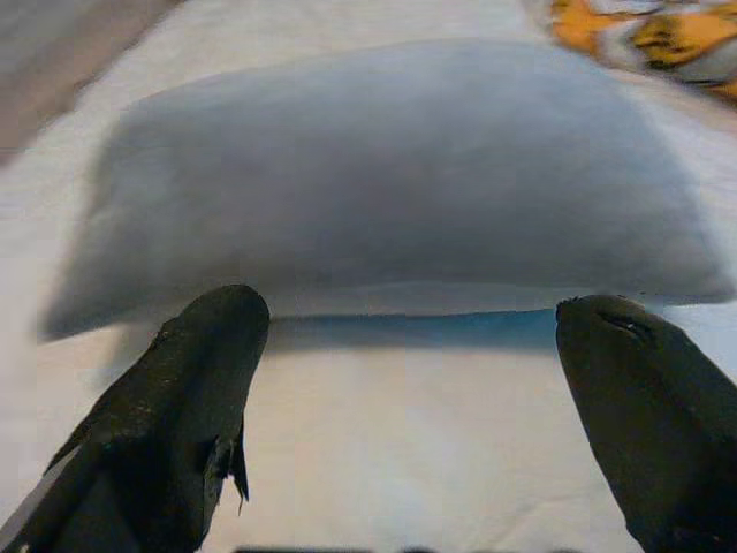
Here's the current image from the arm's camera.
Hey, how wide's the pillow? 16.9 cm
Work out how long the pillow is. 34.6 cm
